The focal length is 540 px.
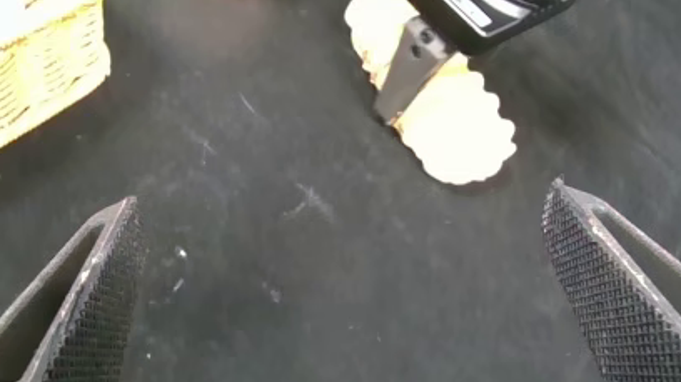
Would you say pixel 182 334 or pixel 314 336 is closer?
pixel 182 334

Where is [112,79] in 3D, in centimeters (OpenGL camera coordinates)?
(-12.8, 6.2, -29.7)

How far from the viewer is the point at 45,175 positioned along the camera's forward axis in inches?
10.04

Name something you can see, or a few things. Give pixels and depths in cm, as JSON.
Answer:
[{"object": "roll", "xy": [453, 122], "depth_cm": 32.7}]

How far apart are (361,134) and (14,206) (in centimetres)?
19.6

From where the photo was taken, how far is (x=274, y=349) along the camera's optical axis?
24.9 centimetres

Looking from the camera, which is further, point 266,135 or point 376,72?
point 376,72

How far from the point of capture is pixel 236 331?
9.72 inches

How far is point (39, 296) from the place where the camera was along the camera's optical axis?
8.5cm

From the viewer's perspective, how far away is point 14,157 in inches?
10.04

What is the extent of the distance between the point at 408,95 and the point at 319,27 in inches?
3.72

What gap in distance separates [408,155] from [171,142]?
143 mm

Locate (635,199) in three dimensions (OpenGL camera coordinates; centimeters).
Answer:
(20.6, -0.7, -39.4)

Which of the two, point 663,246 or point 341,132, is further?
point 663,246

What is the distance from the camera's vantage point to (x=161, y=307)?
0.789ft

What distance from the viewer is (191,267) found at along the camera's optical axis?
255 millimetres

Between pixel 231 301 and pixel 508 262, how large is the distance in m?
0.168

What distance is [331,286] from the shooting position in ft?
0.907
